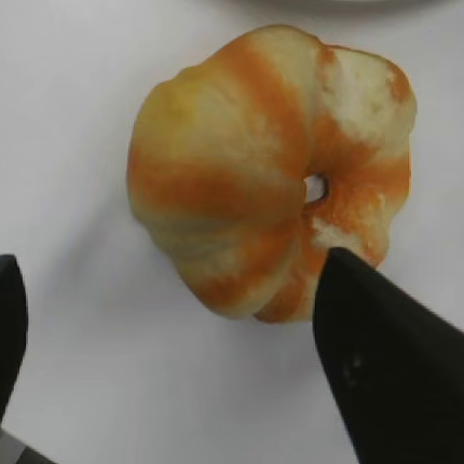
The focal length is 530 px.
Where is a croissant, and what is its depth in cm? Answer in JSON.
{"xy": [264, 173], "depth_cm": 13.2}
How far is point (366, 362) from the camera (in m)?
0.096
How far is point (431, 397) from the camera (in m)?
0.074
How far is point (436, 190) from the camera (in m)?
0.179
